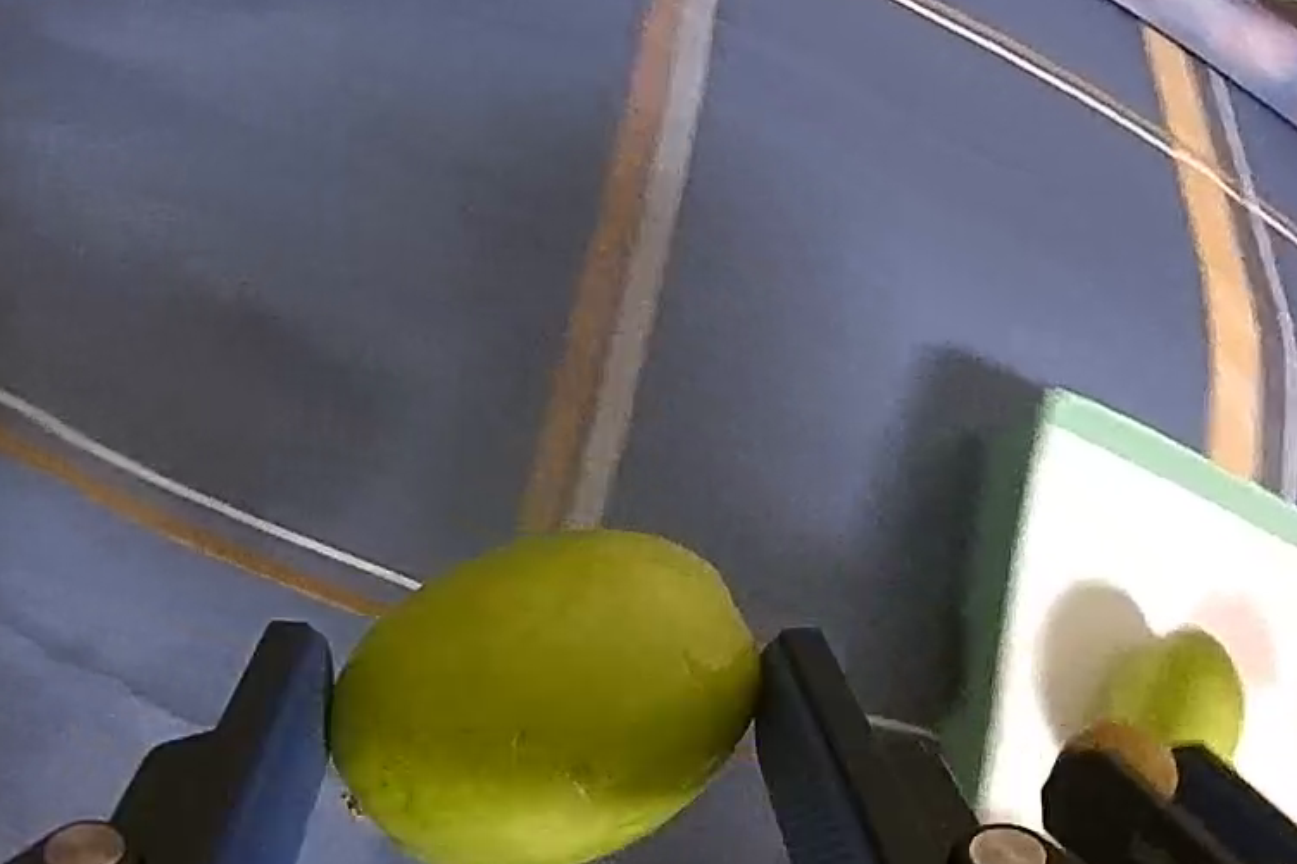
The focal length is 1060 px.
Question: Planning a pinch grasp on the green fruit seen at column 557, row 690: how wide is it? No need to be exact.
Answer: 2 in

